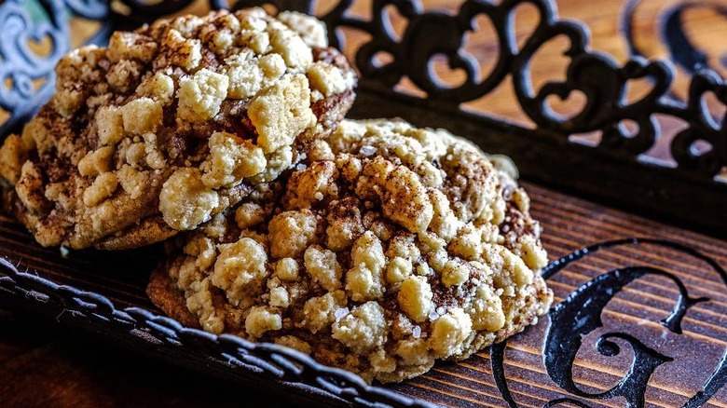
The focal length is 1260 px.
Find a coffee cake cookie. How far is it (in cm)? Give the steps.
Position in the image: (368, 254)
Edge pixels: (150, 282), (539, 235)
Span in pixels = √((539 − 150)² + (282 − 235)²) = 392 px
True span ≈ 9.0 cm
Distance from the camera = focal length × true span ÷ span in pixels = 1260 × 9.0 ÷ 392 = 28.9 cm
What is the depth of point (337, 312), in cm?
28.1
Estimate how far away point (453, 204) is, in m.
0.298
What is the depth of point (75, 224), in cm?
29.7
